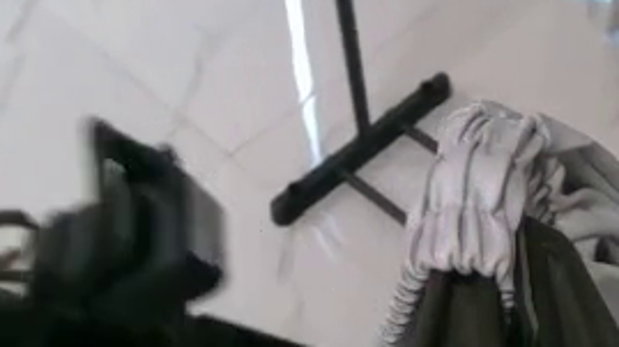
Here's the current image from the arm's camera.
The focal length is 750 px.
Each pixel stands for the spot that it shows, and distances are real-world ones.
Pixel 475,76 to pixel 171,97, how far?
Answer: about 1.8 feet
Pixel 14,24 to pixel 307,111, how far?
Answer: about 2.2 feet
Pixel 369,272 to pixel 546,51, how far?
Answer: about 1.9 feet
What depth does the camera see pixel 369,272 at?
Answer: about 3.8 feet
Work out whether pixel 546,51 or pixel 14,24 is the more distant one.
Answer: pixel 14,24
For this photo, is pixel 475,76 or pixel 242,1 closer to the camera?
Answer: pixel 475,76
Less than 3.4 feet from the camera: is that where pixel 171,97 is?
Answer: no
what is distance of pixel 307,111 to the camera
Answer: about 4.5 feet
